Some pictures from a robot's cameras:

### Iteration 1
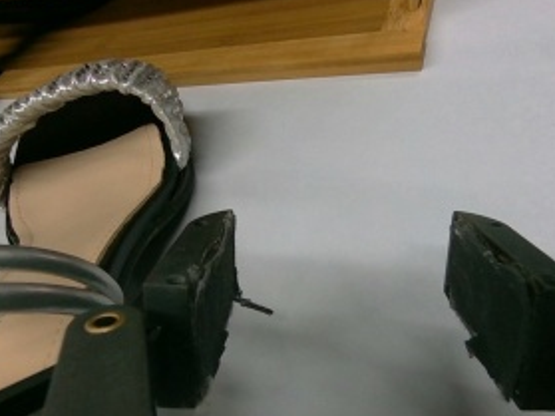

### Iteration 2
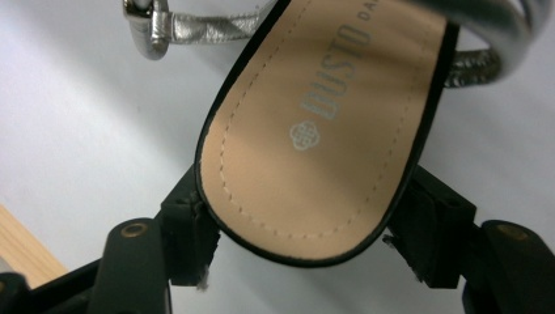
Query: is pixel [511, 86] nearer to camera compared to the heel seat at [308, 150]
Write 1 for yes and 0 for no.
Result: 0
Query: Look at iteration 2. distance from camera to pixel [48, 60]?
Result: 146 mm
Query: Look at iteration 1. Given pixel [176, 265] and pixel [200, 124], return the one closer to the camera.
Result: pixel [176, 265]
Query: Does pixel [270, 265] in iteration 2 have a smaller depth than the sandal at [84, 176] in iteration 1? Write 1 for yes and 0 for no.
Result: 1
